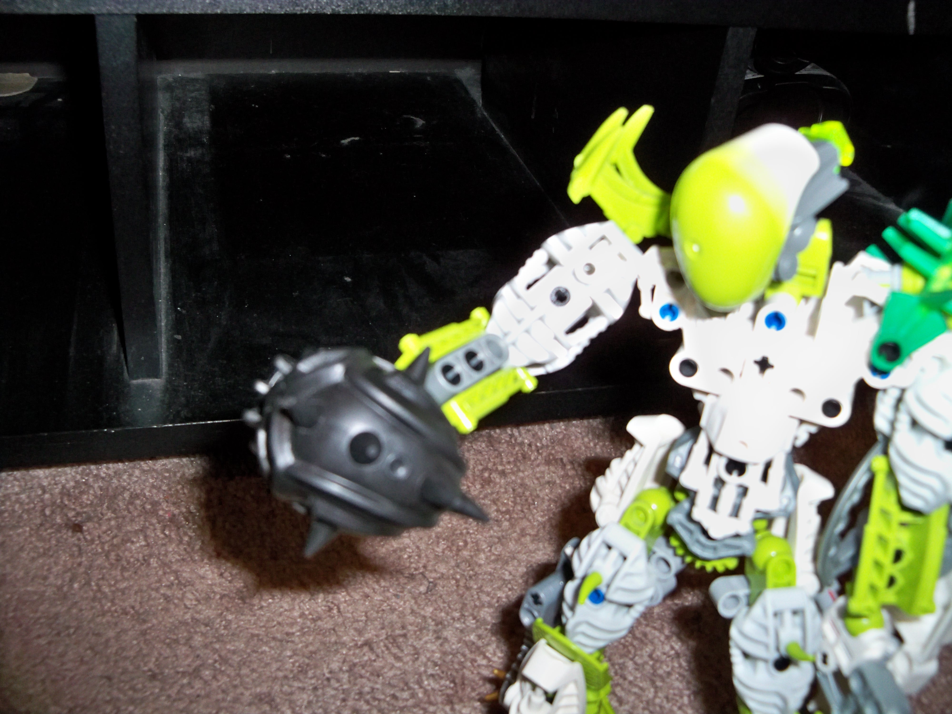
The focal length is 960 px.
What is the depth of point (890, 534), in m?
0.238
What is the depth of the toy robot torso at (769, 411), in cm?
23.6
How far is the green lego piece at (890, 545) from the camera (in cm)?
24.6
